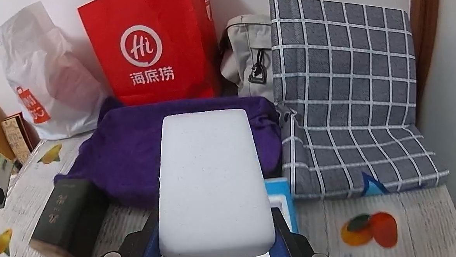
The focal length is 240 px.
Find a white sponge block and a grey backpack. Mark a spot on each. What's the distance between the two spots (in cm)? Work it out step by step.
White sponge block: at (214, 202), depth ≈ 9.7 cm
Grey backpack: at (246, 38), depth ≈ 38.6 cm
Offset in the image plane ≈ 22.6 cm
Depth offset = 38.6 − 9.7 = 28.9 cm
Distance = √(offset in the image plane² + depth offset²) = √(22.6² + 28.9²) = 36.7 cm
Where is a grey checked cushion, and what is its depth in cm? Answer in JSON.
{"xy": [343, 63], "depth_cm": 31.6}
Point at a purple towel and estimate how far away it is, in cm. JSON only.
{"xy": [119, 158], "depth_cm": 41.3}
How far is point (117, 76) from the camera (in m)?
0.46
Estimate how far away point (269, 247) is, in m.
0.09
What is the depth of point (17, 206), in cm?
37.4
